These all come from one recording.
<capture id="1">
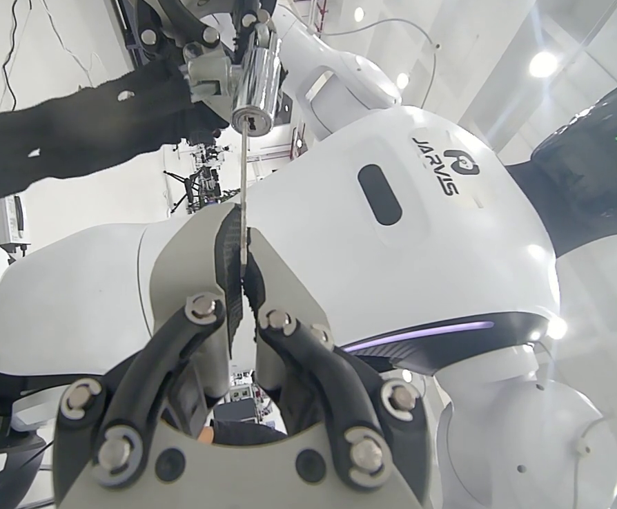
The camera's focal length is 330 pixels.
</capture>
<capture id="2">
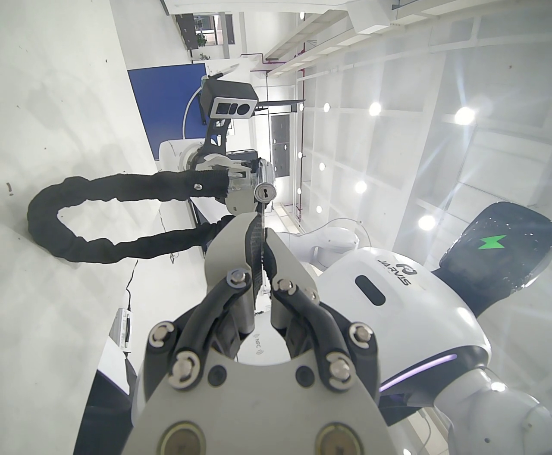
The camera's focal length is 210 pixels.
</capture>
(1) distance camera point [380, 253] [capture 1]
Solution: 31.5 cm
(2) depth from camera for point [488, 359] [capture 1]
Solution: 33.7 cm
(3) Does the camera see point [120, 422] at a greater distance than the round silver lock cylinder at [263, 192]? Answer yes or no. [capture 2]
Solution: yes
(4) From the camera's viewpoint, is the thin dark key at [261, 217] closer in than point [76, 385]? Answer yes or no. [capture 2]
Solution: yes
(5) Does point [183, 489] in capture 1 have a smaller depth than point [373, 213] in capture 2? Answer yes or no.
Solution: yes
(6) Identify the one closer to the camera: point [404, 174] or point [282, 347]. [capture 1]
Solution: point [282, 347]
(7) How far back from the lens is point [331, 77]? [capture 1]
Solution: 47.1 cm
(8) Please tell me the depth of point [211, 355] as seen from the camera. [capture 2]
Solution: 6.3 cm
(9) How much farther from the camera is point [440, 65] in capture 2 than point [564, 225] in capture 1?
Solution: 222.8 cm
